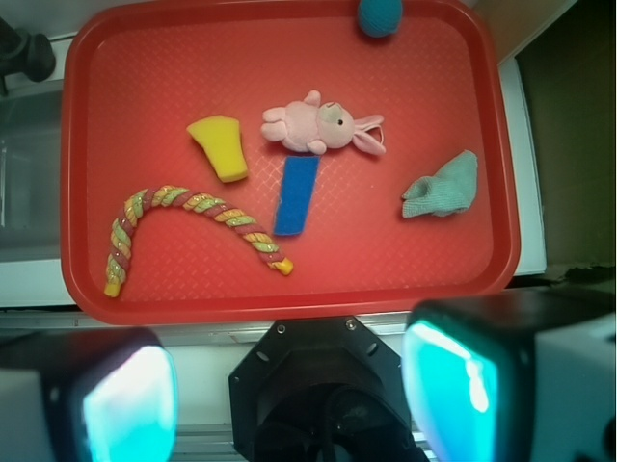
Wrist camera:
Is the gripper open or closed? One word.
Open
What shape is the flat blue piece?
A narrow rectangle
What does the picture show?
A robot gripper is positioned near a red tray holding several small items, including a plush toy and a twisted rope-like object.
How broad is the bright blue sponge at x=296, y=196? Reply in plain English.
The physical width of the bright blue sponge at x=296, y=196 comes out to 29 mm.
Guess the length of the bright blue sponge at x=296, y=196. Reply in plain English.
A ruler laid along the bright blue sponge at x=296, y=196 would read about 73 mm.
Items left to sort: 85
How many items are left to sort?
There are 85 items left to sort.
